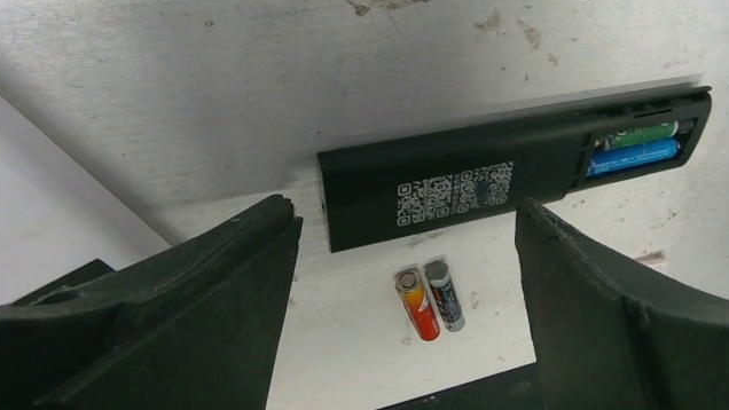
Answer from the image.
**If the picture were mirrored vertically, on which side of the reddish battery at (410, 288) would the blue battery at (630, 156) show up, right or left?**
right

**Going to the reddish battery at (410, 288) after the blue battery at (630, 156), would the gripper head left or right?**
left

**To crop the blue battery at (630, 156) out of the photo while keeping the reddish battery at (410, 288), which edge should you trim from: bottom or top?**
top

